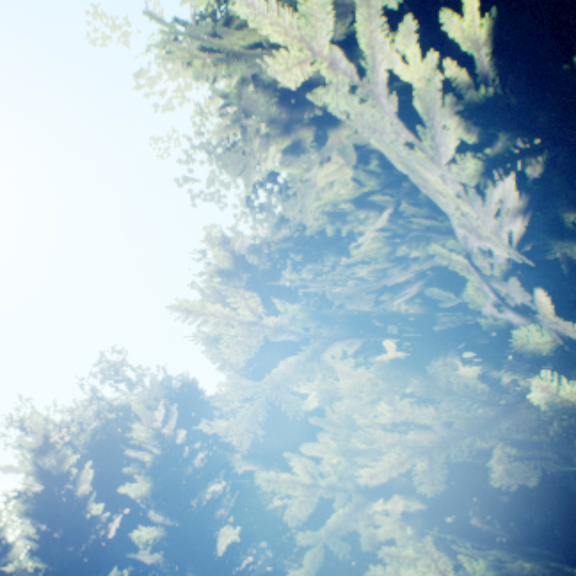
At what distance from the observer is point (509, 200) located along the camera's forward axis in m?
5.09

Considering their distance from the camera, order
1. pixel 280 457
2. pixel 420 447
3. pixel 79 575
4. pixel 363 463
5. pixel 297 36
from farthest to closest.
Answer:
pixel 79 575 > pixel 280 457 > pixel 363 463 > pixel 420 447 > pixel 297 36

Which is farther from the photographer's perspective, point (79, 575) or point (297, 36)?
point (79, 575)

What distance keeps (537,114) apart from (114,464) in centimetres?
4024

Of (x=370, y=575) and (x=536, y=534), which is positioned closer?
(x=370, y=575)

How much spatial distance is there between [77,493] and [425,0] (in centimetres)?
2105

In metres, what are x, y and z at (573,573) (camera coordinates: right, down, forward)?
(2.01, 2.09, 4.32)

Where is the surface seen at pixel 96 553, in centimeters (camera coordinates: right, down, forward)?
(-690, 966, 1878)

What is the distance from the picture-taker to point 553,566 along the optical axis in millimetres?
4446

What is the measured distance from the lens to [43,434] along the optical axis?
2046 cm

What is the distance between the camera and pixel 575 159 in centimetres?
434

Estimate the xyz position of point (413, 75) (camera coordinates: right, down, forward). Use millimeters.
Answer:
(753, -1332, 4065)

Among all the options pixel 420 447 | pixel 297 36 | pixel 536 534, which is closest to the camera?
pixel 297 36

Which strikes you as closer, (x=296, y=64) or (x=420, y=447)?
(x=296, y=64)

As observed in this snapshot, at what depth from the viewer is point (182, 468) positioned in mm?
18379

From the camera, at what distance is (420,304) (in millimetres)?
10046

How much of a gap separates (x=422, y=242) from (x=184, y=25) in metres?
5.01

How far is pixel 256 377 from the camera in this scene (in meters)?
17.2

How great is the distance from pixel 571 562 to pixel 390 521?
2.18 metres

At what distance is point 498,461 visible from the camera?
4.74 metres

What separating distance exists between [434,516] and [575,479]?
1516 millimetres

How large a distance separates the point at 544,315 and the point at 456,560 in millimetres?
3476

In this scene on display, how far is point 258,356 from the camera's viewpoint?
17.9 metres
